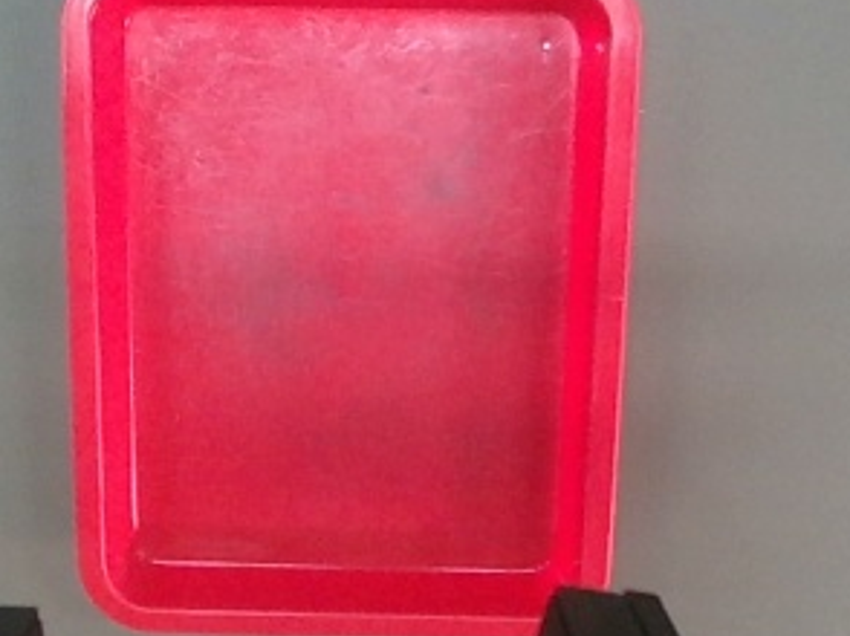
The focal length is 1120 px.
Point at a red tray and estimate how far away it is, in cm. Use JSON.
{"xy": [351, 166], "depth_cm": 54.9}
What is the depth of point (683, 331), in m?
0.56
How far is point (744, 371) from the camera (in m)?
0.56
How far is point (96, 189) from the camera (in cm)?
52.8
